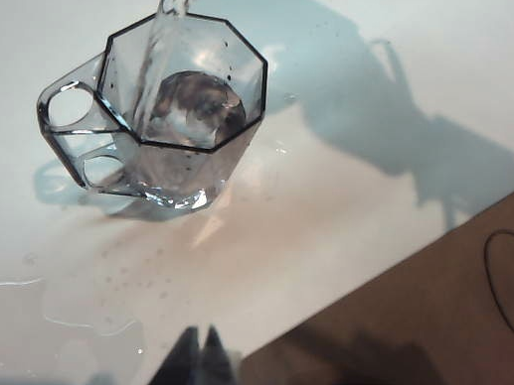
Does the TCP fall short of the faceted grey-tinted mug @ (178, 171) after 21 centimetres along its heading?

no

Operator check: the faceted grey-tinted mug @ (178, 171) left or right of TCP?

left

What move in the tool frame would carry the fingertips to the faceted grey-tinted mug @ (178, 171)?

left by 2.5 centimetres, then down by 3.2 centimetres, then forward by 12.9 centimetres

